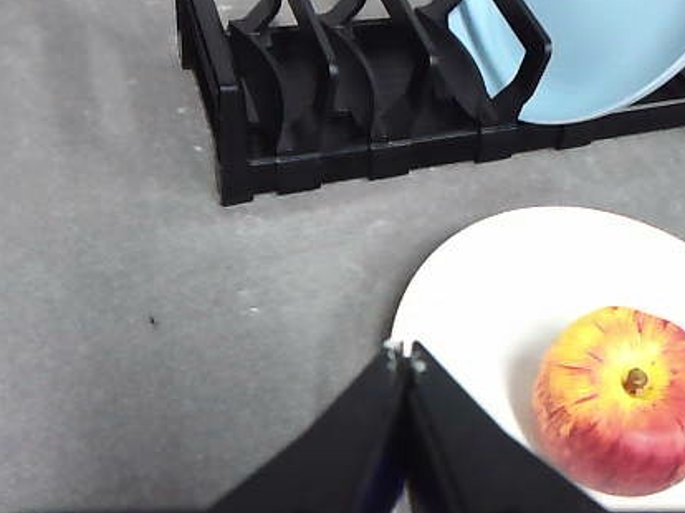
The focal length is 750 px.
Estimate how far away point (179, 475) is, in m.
0.295
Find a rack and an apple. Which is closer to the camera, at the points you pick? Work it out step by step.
Rack: at (404, 106), depth ≈ 40.9 cm
Apple: at (629, 391), depth ≈ 27.8 cm
Comparison: 27.8 < 40.9
Closer to the camera: apple
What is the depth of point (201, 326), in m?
0.337
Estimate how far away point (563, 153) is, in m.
0.456
